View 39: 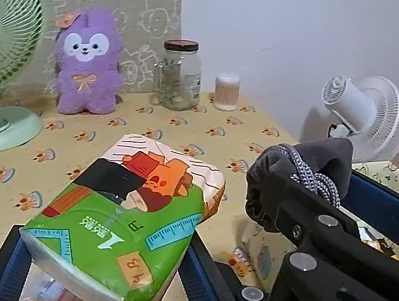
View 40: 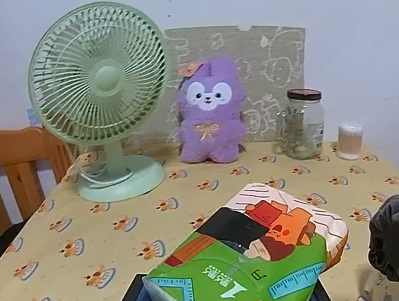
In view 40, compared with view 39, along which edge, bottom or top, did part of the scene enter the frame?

Top.

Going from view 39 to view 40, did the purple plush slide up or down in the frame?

Down.

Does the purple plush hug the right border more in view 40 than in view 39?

Yes.

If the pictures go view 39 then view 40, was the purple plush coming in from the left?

Yes.

